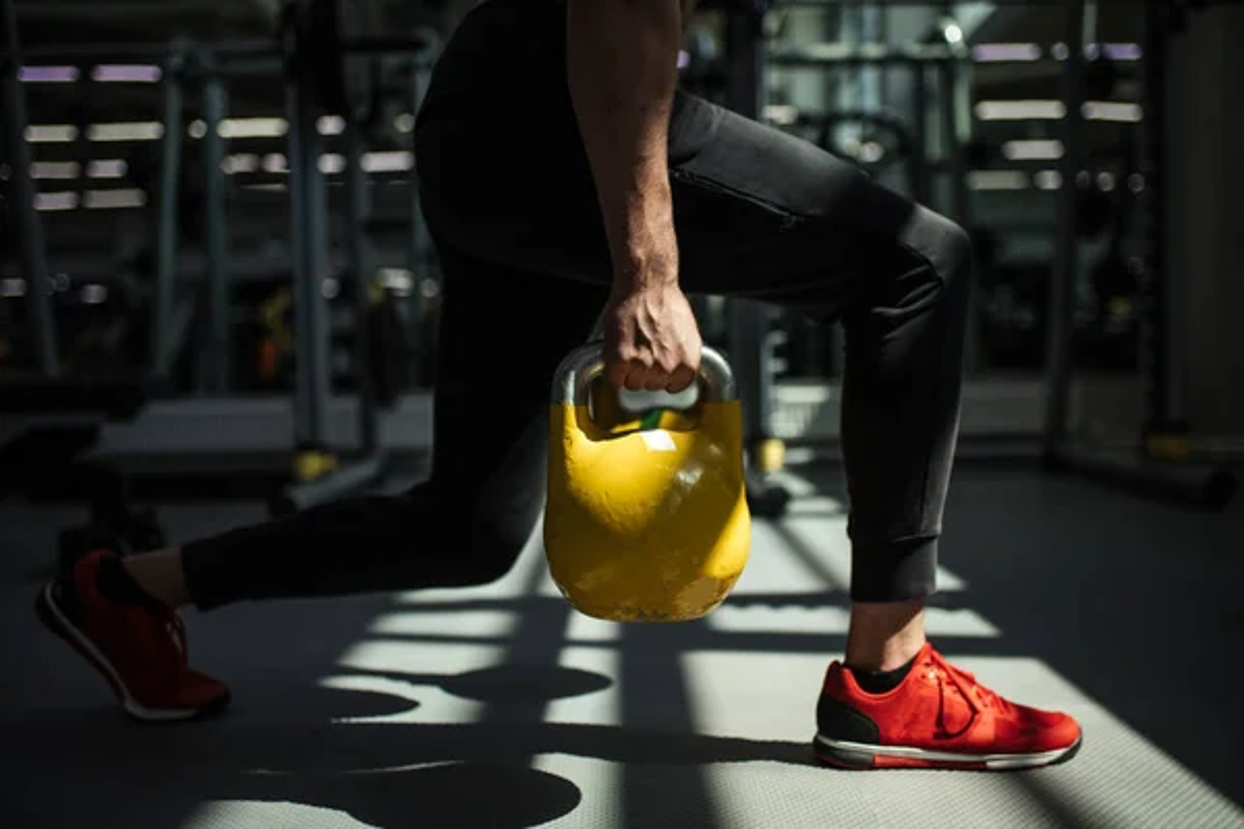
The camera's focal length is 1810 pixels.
> What would a ruler say the sneaker sole seen at x=929, y=757 is, lengthwise?
30 cm, roughly.
> What would a ruler say the red sneaker seen at x=936, y=724 is, lengthwise?
30 cm, roughly.
> What would a ruler say the yellow kettlebell is, lengthwise?
28 cm, roughly.
> What would a ruler say the chrome kettlebell handle seen at x=596, y=367 is, lengthwise?
18 cm, roughly.
